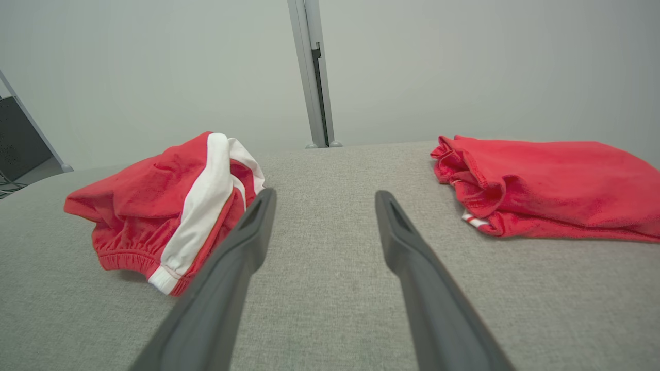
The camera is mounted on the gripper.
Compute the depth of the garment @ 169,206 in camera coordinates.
about 0.201 metres

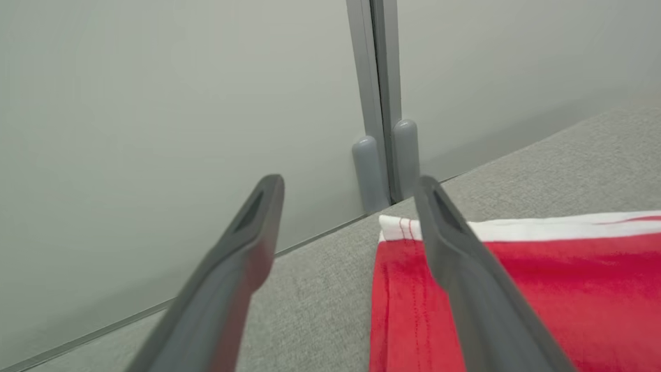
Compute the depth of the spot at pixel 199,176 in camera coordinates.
about 0.445 metres

